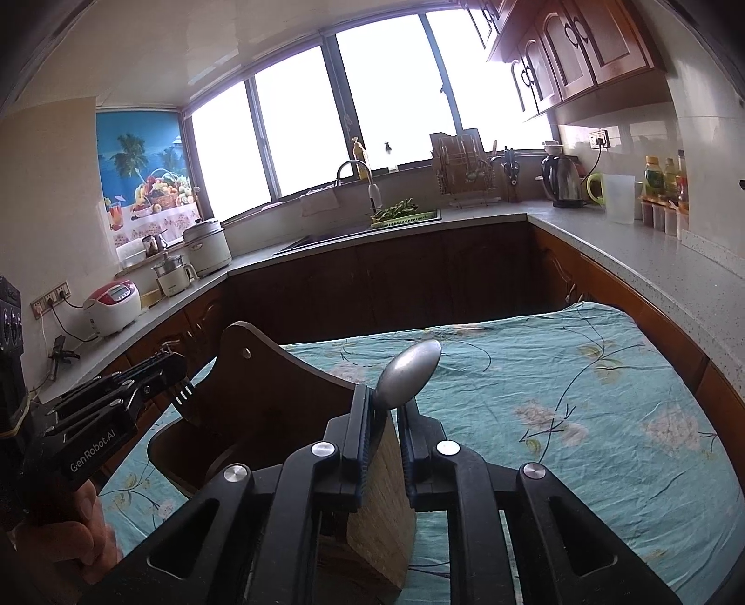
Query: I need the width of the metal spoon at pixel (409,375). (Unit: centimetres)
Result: 1.6
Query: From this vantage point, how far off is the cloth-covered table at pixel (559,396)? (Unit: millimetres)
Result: 259
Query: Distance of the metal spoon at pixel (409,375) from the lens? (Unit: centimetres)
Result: 10.1
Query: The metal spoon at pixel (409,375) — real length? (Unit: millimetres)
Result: 34
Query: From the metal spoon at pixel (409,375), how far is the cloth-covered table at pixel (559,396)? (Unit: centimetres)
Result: 25.2
